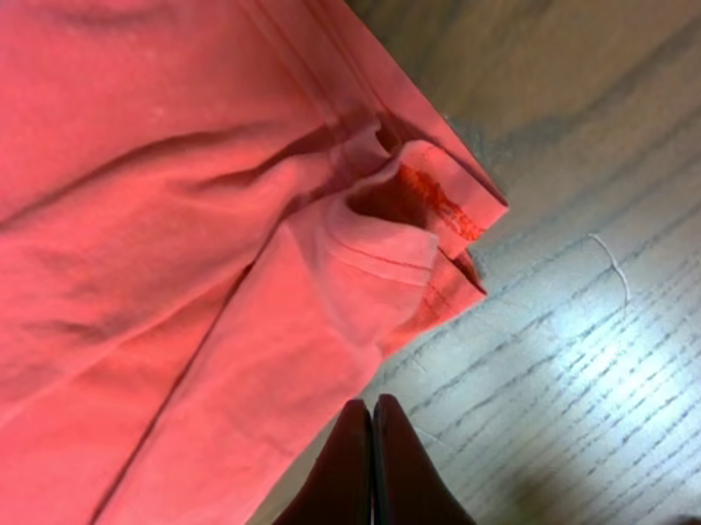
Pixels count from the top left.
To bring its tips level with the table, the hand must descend 102 millimetres.
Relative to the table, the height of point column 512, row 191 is 0 millimetres.
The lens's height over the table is 180 millimetres.
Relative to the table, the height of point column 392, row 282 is 17 millimetres.
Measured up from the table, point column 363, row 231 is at 17 millimetres.
